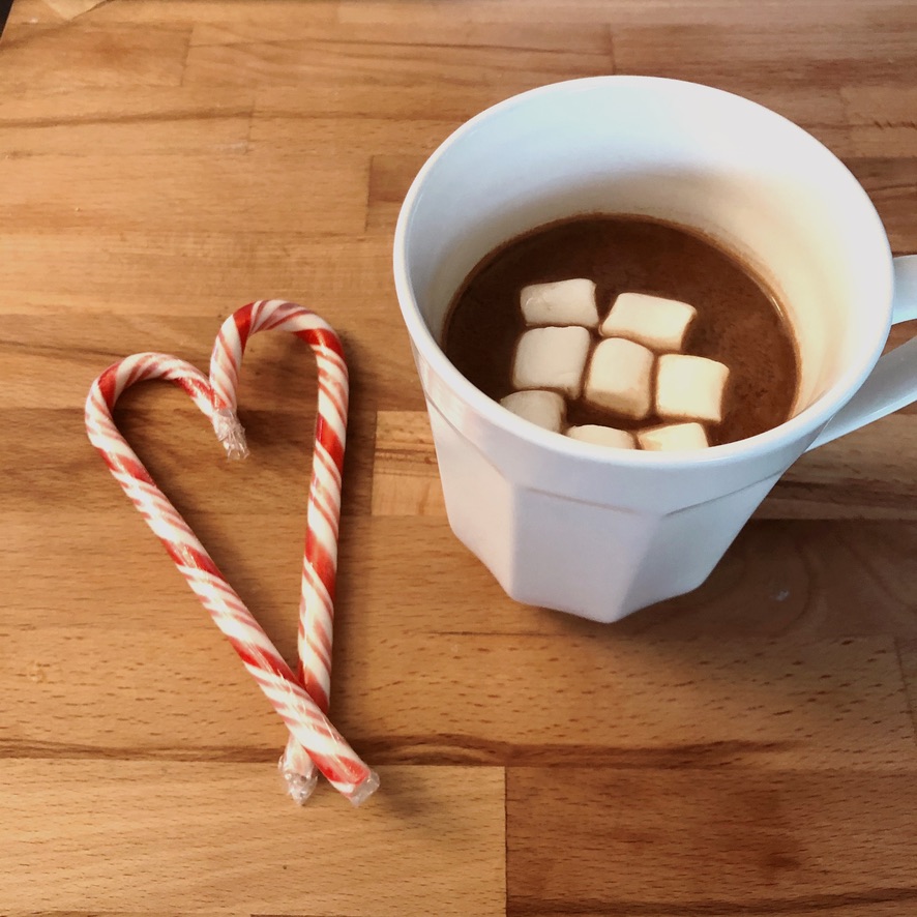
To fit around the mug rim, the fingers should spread 3.4in.
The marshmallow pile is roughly 1.7in across.
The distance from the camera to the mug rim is 9.1in.
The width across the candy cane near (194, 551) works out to 1.6in.
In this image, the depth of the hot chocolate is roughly 11.8in.
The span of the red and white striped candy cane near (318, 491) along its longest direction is 4.7in.
